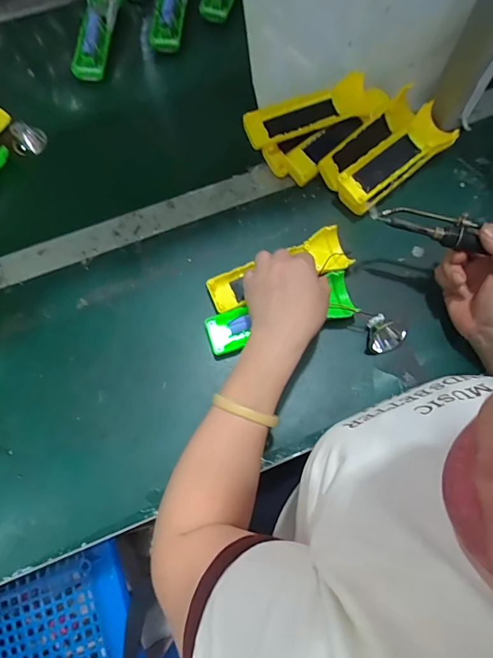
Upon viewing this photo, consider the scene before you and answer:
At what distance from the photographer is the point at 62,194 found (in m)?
0.612

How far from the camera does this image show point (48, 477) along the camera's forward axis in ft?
1.338

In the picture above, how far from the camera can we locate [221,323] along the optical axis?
0.437 m

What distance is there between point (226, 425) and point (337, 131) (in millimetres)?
391

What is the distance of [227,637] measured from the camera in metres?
0.197

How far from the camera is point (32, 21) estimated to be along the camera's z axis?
70.8 cm

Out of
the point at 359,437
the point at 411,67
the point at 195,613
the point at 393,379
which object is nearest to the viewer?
the point at 195,613

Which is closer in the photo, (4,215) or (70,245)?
(70,245)

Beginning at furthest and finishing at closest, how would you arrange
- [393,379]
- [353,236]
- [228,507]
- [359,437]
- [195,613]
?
1. [353,236]
2. [393,379]
3. [228,507]
4. [359,437]
5. [195,613]

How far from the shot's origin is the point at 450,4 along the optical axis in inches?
18.26

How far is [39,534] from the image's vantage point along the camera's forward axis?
0.390 m

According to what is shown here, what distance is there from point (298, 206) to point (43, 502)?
0.437 metres

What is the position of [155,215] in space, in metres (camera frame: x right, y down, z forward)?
(-0.114, -0.141, 0.496)

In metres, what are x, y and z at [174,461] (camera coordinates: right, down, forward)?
(-0.075, 0.138, 0.413)

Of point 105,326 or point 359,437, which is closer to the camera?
point 359,437

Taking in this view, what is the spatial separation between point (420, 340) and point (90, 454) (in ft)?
1.231

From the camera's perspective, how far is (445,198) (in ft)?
1.664

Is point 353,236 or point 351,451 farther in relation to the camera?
point 353,236

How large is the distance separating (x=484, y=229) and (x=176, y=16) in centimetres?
57.2

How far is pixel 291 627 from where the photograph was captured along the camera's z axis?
173mm

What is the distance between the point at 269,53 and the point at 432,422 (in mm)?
504

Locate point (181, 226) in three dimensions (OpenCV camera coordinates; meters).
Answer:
(-0.080, -0.126, 0.487)

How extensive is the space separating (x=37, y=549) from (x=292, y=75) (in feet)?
2.143
